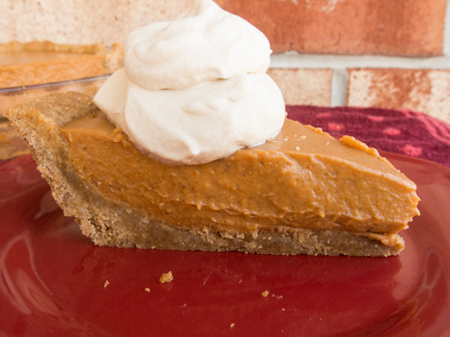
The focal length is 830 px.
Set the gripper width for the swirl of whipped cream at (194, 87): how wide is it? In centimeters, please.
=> 5.1 cm
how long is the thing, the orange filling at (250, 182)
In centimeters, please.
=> 10.2 cm
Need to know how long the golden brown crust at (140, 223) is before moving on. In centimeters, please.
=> 12.4 cm
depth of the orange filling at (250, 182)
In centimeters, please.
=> 24.2 cm
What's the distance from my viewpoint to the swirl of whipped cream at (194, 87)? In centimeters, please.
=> 23.9 cm
